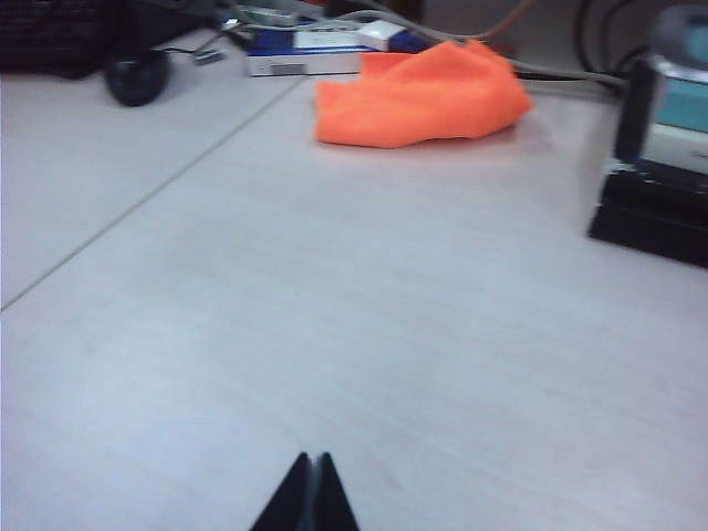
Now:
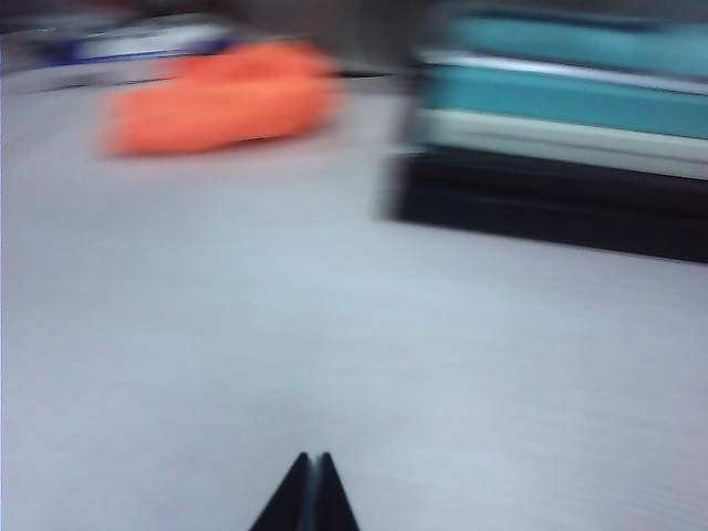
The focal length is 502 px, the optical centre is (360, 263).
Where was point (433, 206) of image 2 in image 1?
[641, 230]
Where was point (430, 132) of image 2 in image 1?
[651, 150]
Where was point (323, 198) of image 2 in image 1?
[514, 206]
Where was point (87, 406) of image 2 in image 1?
[293, 372]
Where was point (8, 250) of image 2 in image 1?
[231, 221]
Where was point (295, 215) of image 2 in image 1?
[485, 220]
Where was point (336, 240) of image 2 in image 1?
[527, 252]
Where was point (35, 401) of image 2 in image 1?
[251, 359]
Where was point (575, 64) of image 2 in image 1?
out of view
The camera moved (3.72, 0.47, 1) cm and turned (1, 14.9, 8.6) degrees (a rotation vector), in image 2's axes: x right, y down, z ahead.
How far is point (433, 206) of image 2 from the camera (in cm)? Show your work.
Match in image 1: (641, 230)
Lens distortion: small
Corrected for the turn = (641, 230) rotated by (-1, -14.9, -8.6) degrees = (482, 213)
Disparity in x = 482 - 433 = 49 px
Pixels from centre = 482 - 360 = 122 px
Depth = (focal length × move right - pixels from centre × move ahead) / disparity = (502 × 3.72 - 122 × 1) / 49 = (1867.44 - 122) / 49 = 1745.44 / 49 = 35.6 cm
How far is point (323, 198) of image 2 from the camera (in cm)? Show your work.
Match in image 1: (514, 206)
Lens distortion: small
Corrected for the turn = (514, 206) rotated by (-1, -14.9, -8.6) degrees = (370, 205)
Disparity in x = 370 - 323 = 47 px
Pixels from centre = 370 - 360 = 10 px
Depth = (focal length × move right - pixels from centre × move ahead) / disparity = (502 × 3.72 - 10 × 1) / 47 = (1867.44 - 10) / 47 = 1857.44 / 47 = 39.5 cm
